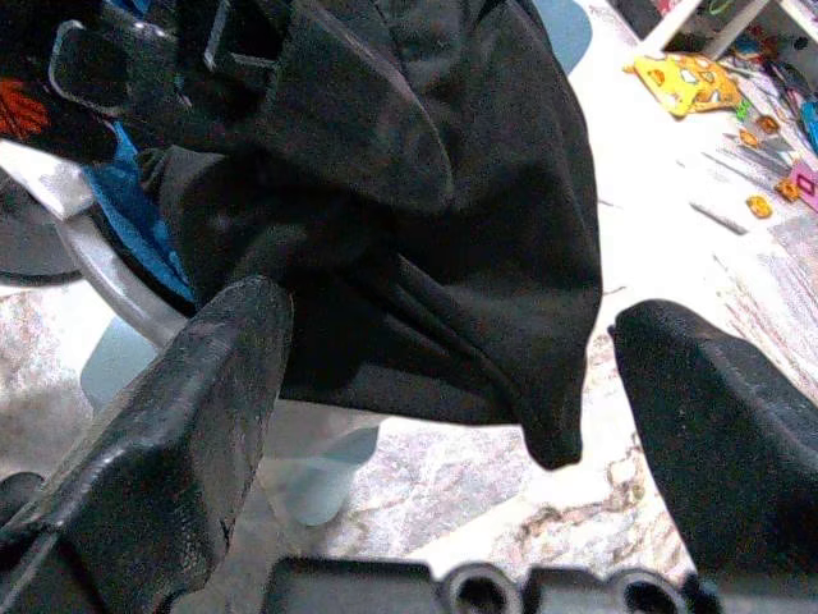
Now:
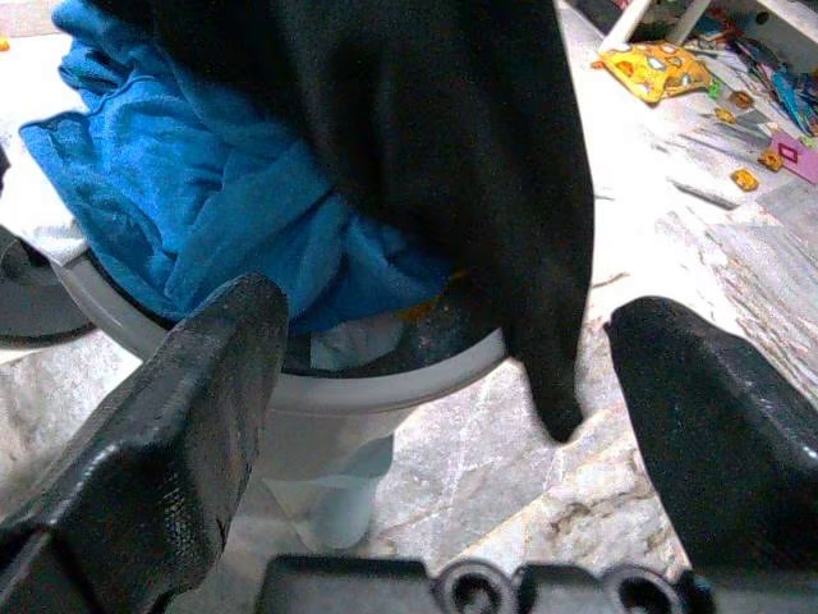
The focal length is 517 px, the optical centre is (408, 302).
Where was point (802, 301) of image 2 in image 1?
[797, 335]
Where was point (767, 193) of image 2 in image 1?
[779, 223]
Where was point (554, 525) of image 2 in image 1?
[524, 526]
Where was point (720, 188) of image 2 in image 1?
[733, 212]
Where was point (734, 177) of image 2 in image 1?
[749, 202]
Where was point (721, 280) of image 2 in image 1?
[721, 304]
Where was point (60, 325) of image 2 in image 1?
[51, 267]
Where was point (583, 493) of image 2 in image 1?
[557, 499]
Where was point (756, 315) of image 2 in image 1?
hidden
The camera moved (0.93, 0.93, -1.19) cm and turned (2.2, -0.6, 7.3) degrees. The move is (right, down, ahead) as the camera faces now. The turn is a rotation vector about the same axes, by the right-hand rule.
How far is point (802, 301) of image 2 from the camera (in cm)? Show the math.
Same point in image 1: (797, 335)
Lens distortion: small
Without the rotation = (797, 335) rotated by (-2.2, 0.6, -7.3) degrees = (808, 305)
Parallax in x = 808 − 802 = 6 px, too small to triangulate
Depth ≈ 133.2 cm
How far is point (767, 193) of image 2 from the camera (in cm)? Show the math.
Same point in image 1: (779, 223)
Lens distortion: small
Without the rotation = (779, 223) rotated by (-2.2, 0.6, -7.3) degrees = (773, 196)
Parallax in x = 773 − 767 = 6 px, too small to triangulate
Depth ≈ 157.4 cm
